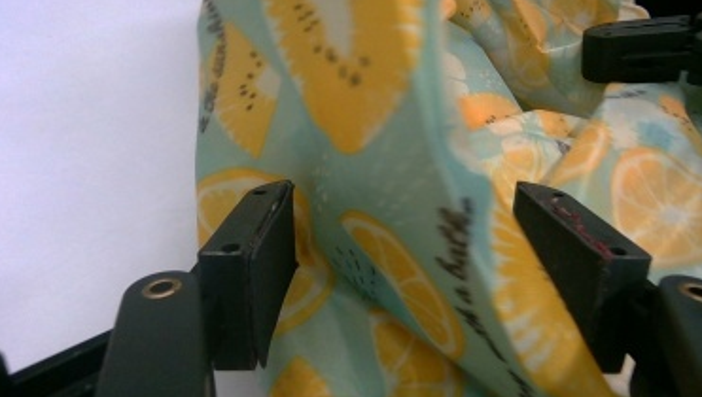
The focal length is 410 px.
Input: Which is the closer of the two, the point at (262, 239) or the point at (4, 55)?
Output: The point at (262, 239).
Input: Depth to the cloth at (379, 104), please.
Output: 0.070 metres.
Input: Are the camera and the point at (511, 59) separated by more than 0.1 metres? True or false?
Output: True.
